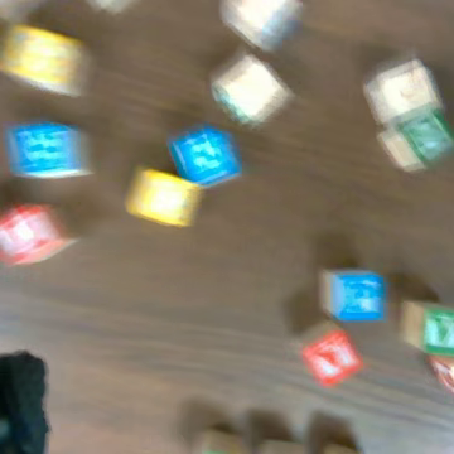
Q1. Looking down the gripper's axis, how far ahead of the tips is the wooden cube near (434, 327), in centimetres? Digits only.
A1. 15.3

Q2. How far must the arm move sideways so the gripper is aligned with the blue-lettered cube near (204, 151), in centimetres? Digits only. Positive means right.
A2. -2.4

Q3. Right or left: which way to slide the gripper toward the wooden cube near (434, 327)?
A3. right

Q4. Test item: indicate whether the adjacent red-lettered cube near (331, 355) is located left or right of the gripper.
A4. right

